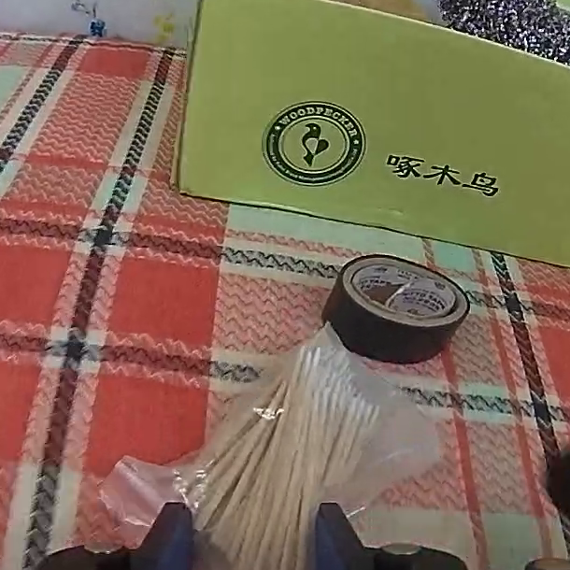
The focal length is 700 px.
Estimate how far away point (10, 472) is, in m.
0.175
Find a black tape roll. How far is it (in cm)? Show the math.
Position in the image: (397, 317)
Opposite edges: (334, 284), (452, 338)
Size in the image = sqrt((452 - 334)^2 + (338 - 284)^2) = 130 px
Real size ≈ 4.2 cm
Depth = focal length * real size / size in the image = 700 * 4.2 / 130 = 22.6 cm
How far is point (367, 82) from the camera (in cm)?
21.9
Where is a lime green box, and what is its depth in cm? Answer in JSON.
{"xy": [448, 167], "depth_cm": 24.4}
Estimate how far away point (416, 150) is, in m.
0.240
